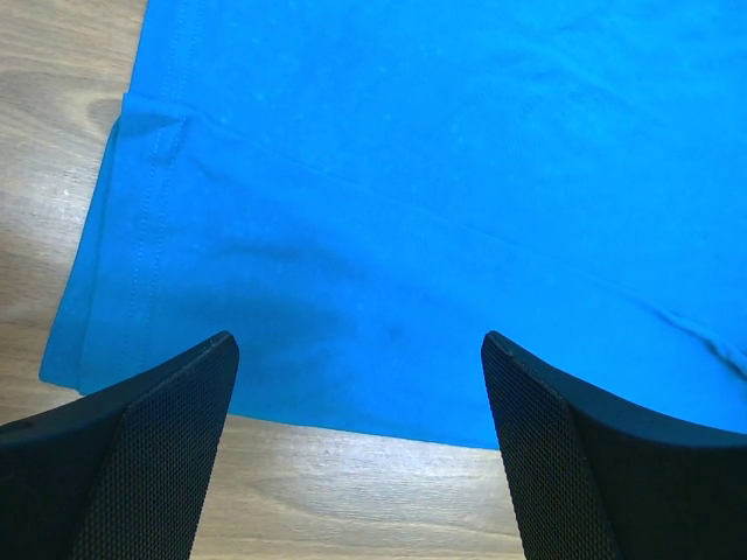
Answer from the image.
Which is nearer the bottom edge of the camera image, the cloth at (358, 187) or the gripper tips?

the gripper tips

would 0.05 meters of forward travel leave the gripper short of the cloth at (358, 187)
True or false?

true

